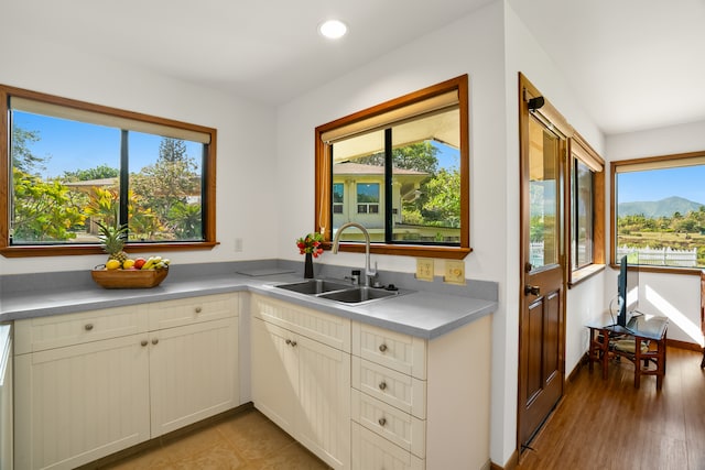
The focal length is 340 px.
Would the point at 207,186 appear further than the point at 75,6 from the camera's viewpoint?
Yes

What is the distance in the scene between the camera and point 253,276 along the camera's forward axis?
8.73ft

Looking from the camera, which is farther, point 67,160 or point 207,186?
point 207,186

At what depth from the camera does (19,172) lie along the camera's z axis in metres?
2.07

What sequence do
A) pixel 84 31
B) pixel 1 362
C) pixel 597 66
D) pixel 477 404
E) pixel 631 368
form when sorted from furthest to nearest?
pixel 631 368
pixel 597 66
pixel 84 31
pixel 477 404
pixel 1 362

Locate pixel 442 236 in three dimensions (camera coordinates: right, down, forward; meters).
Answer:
(0.57, 0.01, 2.14)

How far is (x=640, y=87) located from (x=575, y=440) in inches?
110

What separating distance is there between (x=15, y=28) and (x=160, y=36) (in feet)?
2.59

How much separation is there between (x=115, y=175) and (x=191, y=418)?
1.74 meters

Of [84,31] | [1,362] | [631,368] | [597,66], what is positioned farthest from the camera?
[631,368]

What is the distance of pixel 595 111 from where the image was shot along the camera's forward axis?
3.40m

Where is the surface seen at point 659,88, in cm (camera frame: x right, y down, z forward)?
(259, -124, 286)

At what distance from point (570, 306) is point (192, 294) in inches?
114

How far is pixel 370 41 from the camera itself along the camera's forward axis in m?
2.10

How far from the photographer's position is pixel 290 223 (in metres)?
3.09

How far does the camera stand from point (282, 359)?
2.07 meters

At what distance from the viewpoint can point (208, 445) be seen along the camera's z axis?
6.70ft

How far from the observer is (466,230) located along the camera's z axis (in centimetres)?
185

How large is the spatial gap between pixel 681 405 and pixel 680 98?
2.63 m

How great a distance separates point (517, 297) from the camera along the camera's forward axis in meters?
1.84

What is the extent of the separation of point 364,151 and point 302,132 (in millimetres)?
684

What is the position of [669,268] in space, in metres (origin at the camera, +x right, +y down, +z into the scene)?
(3.71, 0.39, 3.96)
